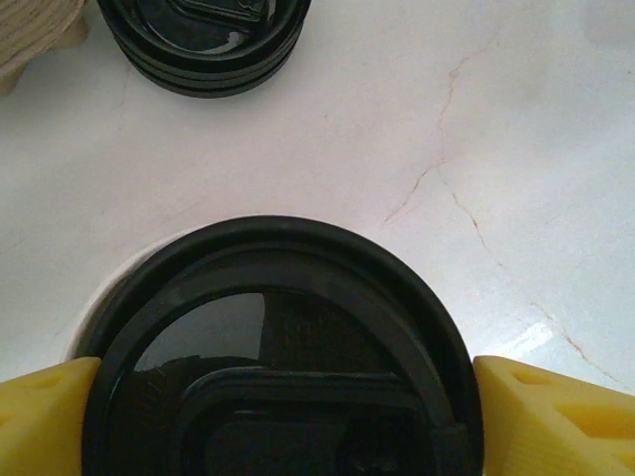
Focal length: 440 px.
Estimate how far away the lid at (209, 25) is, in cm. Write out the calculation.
Actual span ~ 7.7 cm
Edge pixels: (110, 25), (301, 25)
Span in the image = 301 - 110 = 191 px
Distance from the camera = focal length * actual span / span in the image = 440 * 7.7 / 191 = 17.7 cm
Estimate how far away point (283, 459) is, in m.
0.077
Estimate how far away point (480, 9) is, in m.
0.221
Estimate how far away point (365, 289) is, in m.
0.085
